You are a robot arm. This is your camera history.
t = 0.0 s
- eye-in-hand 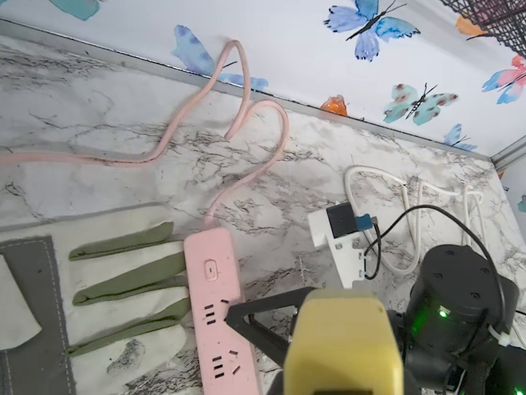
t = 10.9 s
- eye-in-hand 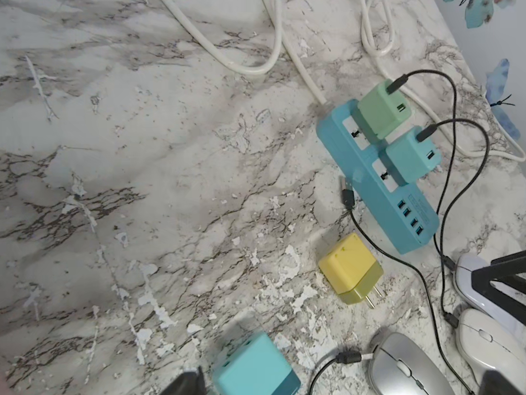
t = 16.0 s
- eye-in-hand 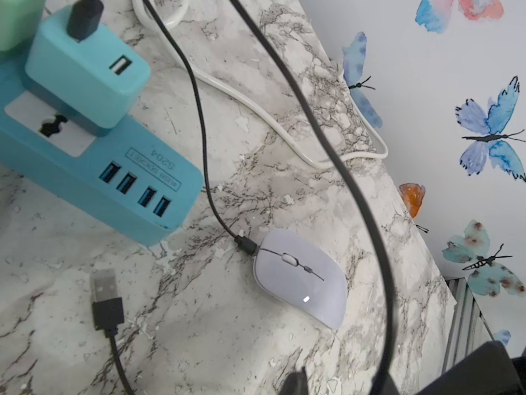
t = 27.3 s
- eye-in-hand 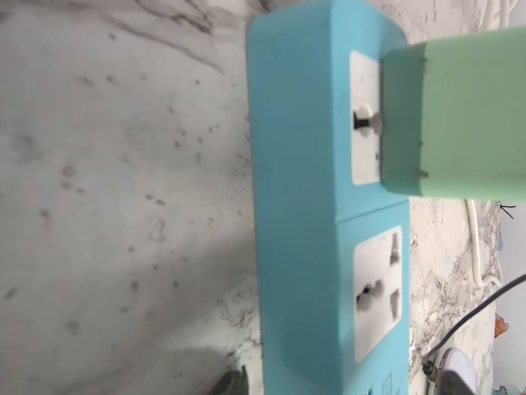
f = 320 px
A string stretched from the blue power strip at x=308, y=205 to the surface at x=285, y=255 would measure 1.7cm.
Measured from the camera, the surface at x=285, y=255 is 9.6cm away.
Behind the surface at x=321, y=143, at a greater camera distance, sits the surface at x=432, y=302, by 14.3cm.
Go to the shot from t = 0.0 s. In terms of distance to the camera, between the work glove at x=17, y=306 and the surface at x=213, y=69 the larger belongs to the surface at x=213, y=69.
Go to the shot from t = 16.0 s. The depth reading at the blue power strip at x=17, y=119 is 19.0cm.
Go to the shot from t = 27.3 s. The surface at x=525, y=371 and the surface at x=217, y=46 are 68.2cm apart.
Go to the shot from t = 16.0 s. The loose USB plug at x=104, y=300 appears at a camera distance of 20.8cm.
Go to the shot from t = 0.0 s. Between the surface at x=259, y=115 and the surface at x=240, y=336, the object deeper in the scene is the surface at x=259, y=115.
